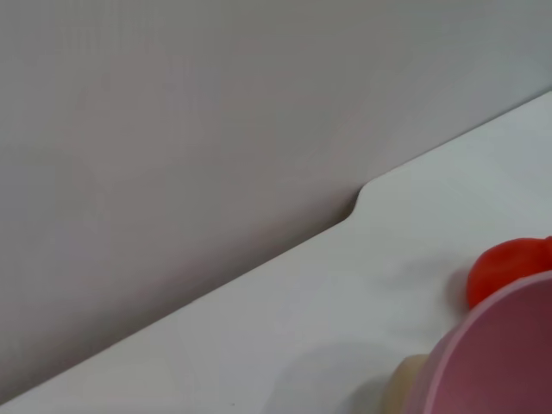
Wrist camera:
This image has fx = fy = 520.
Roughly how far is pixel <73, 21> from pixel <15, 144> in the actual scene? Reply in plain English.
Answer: Just about 6.0 cm.
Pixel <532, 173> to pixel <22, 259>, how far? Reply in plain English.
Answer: Around 47.0 cm.
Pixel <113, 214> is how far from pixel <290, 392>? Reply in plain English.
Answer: Close to 15.2 cm.
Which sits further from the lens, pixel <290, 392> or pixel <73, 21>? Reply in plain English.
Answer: It would be pixel <290, 392>.
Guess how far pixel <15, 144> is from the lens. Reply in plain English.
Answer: Approximately 23.2 cm.
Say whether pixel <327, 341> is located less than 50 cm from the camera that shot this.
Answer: Yes
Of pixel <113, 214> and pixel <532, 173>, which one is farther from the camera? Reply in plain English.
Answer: Pixel <532, 173> lies farther out.
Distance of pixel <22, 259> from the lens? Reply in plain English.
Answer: The depth is 27.6 cm.
